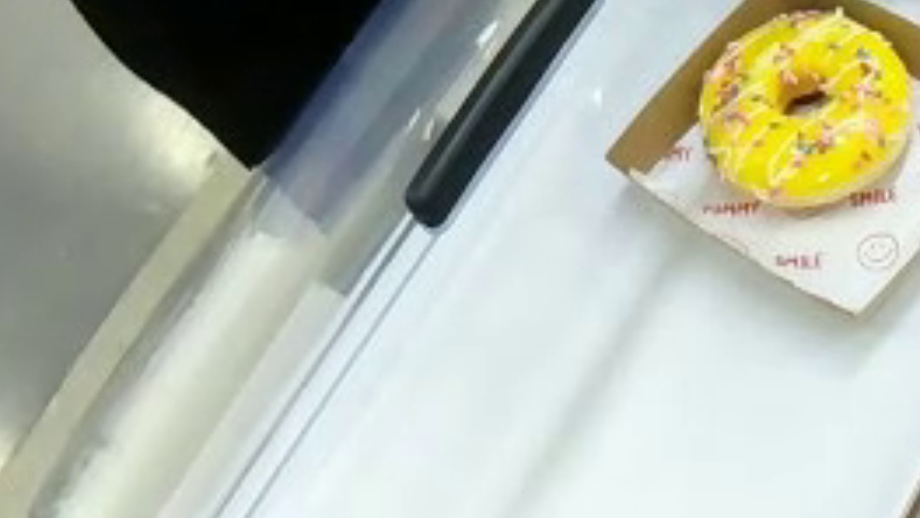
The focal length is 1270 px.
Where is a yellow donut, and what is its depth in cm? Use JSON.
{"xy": [809, 103], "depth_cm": 54.7}
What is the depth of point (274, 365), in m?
0.355
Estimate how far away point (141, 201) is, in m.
2.005
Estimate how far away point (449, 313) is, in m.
0.572
